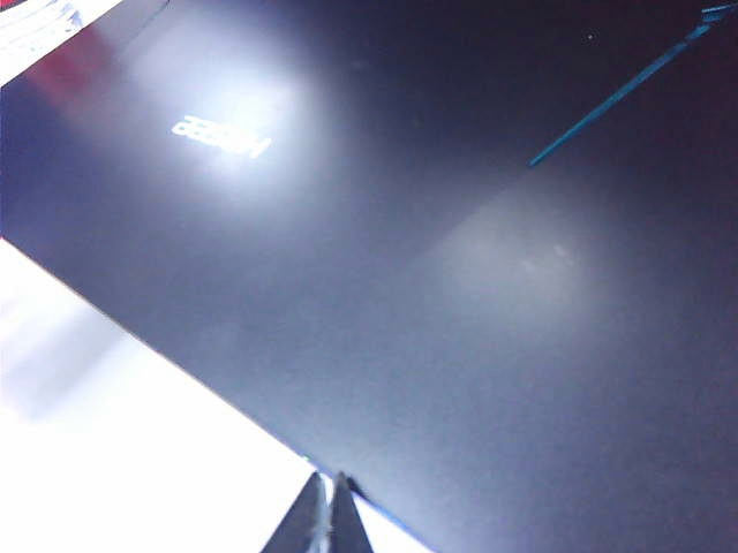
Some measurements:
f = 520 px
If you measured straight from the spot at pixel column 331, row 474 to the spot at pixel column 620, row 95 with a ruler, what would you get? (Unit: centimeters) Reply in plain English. Estimated: 13.6 centimeters.
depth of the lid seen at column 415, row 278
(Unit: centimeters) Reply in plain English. Roughly 13.7 centimeters.
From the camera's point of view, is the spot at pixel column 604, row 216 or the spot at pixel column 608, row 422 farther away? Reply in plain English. the spot at pixel column 604, row 216
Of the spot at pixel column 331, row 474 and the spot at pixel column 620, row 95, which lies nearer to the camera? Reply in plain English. The spot at pixel column 331, row 474 is closer.
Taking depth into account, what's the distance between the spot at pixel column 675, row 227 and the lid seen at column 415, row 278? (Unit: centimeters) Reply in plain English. I'd say 6.4 centimeters.
